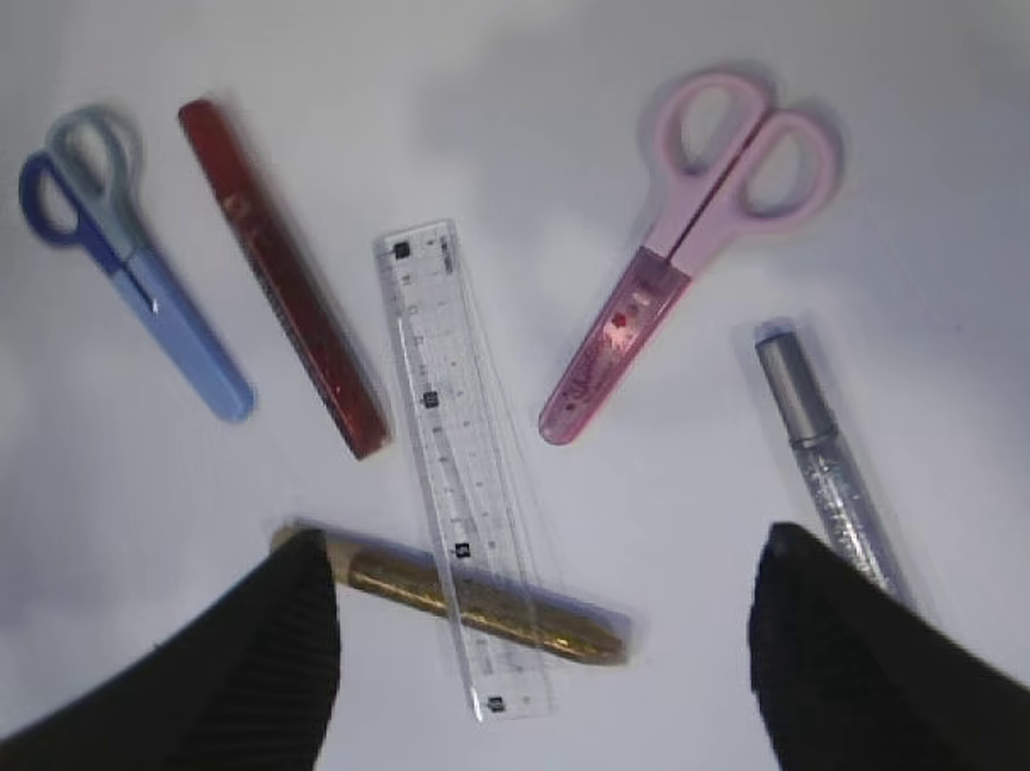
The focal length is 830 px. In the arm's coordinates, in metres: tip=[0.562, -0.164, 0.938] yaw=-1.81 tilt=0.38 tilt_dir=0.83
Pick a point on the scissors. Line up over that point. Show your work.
Scissors: at (707, 213)
Spot straight below the gripper: (689, 350)
Gap right in the picture: about 0.003 m
Gap up in the picture: about 0.041 m
Picture right, in the arm's axes = (cos(yaw), sin(yaw)) = (cos(-1.81), sin(-1.81)) = (-0.237, -0.972)
Picture up, in the arm's axes = (-sin(yaw), cos(yaw)) = (0.972, -0.237)
Move = gap right * picture right + gap up * picture up = 0.003 * (-0.237, -0.972) + 0.041 * (0.972, -0.237) = (0.039, -0.013) m
Target = tip + move = (0.562, -0.164) + (0.039, -0.013) = (0.601, -0.177) m
Distance to move = sqrt(0.039^2 + (-0.013)^2) = 0.041 m
Lined up before moving (within 0.02 m)? 0.041 >= 0.02, so no
